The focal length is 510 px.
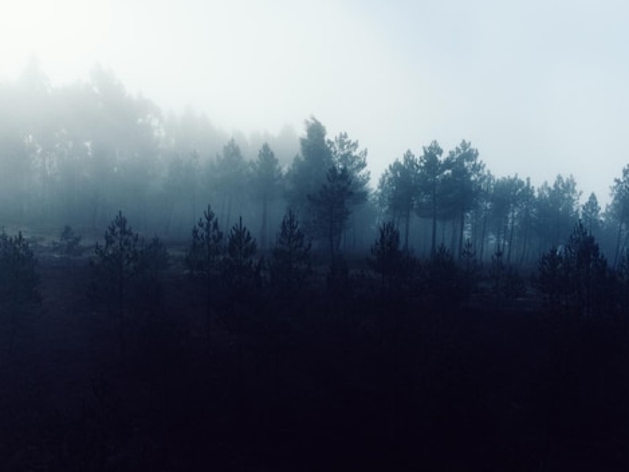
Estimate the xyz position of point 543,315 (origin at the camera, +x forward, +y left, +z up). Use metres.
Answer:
(32.43, -14.95, -5.20)

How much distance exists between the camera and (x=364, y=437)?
21.7 m

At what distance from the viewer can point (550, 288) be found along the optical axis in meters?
30.8

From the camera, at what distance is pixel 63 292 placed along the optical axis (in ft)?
121

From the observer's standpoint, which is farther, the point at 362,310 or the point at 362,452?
the point at 362,310

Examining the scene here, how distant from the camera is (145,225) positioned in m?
69.8

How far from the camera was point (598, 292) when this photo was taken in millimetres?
30094

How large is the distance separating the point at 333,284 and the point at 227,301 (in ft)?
23.2

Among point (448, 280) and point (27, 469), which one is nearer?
point (27, 469)

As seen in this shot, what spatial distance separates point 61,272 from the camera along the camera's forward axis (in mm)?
40540

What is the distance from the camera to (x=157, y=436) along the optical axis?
70.4 feet

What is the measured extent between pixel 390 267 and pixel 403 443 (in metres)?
11.2

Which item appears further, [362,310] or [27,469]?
[362,310]

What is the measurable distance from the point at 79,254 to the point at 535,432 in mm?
36827

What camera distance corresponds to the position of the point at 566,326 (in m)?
23.6

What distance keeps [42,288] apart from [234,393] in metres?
19.8

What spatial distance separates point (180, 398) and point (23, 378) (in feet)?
26.5

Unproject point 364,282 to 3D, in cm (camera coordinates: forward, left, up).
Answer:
(3916, -383, -354)

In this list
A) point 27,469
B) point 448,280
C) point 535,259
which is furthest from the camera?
point 535,259

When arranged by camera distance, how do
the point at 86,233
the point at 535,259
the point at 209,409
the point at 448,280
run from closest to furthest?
the point at 209,409
the point at 448,280
the point at 86,233
the point at 535,259

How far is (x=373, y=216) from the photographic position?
78023mm

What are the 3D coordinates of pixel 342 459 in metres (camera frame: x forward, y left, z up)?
(20.32, -1.13, -8.84)

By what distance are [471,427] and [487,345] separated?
13800mm
